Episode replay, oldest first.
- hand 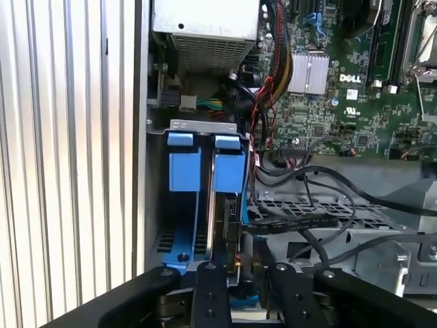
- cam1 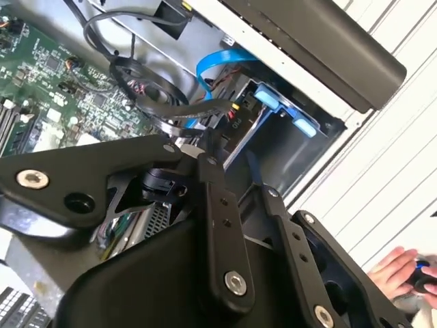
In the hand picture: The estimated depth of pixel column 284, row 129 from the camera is 13 inches.
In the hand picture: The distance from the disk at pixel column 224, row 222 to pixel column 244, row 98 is 5 inches.
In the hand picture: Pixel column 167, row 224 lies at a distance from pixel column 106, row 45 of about 8 inches.
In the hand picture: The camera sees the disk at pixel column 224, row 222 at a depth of 8 inches.
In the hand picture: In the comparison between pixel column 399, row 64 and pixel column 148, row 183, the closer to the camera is pixel column 148, row 183.
